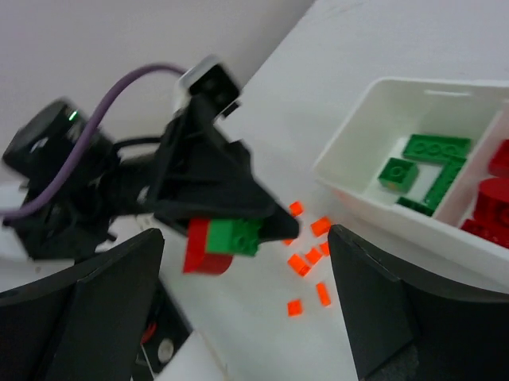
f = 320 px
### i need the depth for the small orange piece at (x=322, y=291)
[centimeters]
34.9 cm

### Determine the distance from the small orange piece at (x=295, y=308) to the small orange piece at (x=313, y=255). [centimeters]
6.5 cm

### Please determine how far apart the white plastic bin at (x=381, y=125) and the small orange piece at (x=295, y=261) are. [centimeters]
19.1 cm

